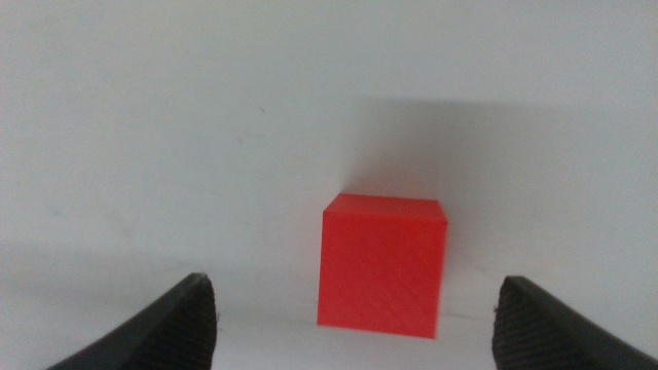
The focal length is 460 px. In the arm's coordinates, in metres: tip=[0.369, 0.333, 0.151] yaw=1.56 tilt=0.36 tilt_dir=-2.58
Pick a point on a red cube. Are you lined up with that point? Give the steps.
Red cube: at (382, 231)
Where the gripper would land: (378, 257)
Gap right in the image ≈ 0.002 m
Gap up in the image ≈ 0.010 m
Image right, in the arm's axes = (cos(yaw), sin(yaw)) = (cos(1.56), sin(1.56)) = (0.011, 1.000)
Image up, in the arm's axes = (-sin(yaw), cos(yaw)) = (-1.000, 0.011)
Move = gap right * image right + gap up * image up = 0.002 * (0.011, 1.000) + 0.010 * (-1.000, 0.011) = (-0.010, 0.002) m
Goal = tip + move = (0.369, 0.333) + (-0.010, 0.002) = (0.359, 0.335) m
Distance to move = sqrt((-0.010)^2 + 0.002^2) = 0.010 m
Lined up (within 0.02 m)? 0.010 < 0.02, so yes
